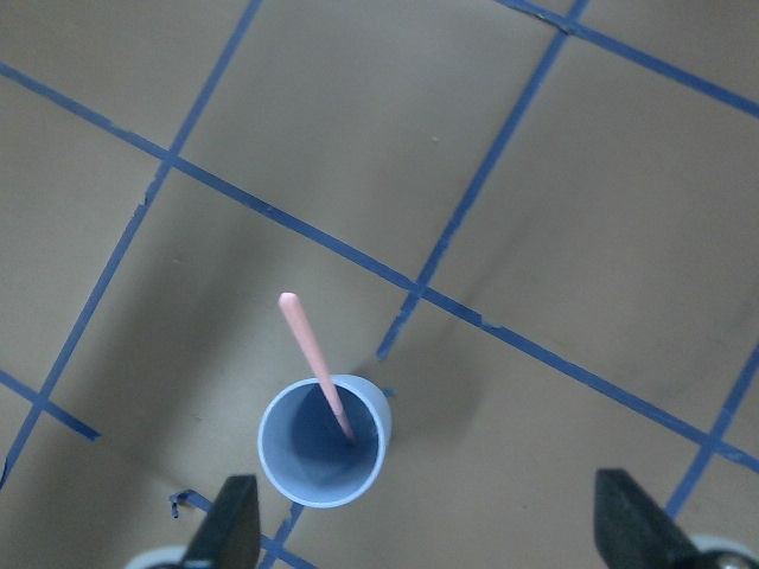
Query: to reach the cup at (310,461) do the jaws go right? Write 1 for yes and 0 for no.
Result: 0
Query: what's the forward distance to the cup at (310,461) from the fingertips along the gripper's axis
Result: About 22.0 centimetres along the axis.
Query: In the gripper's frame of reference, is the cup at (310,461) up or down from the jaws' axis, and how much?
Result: You'd move 9.2 centimetres down.
